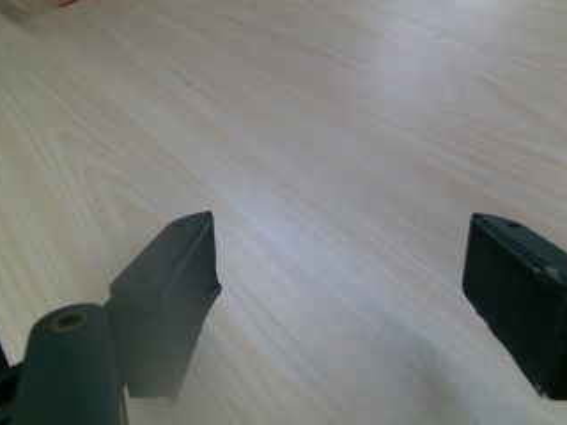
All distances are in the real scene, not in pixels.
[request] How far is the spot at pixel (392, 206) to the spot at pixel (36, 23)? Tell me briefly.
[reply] Around 0.352 m, point to point.
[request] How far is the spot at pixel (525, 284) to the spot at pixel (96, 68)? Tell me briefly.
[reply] Around 0.300 m, point to point.
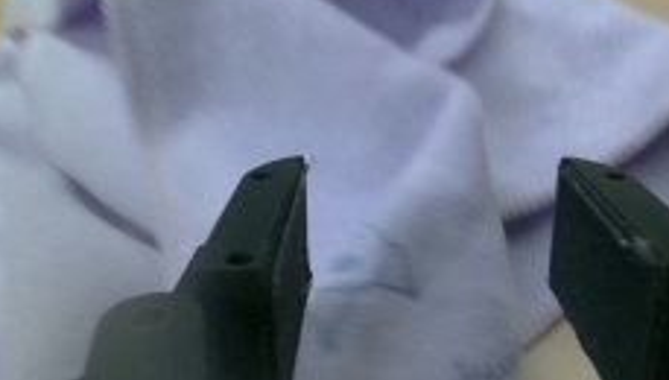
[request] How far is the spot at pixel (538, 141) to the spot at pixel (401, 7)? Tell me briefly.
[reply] Around 0.067 m, point to point.
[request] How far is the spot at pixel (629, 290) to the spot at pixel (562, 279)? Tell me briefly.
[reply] Around 0.020 m, point to point.
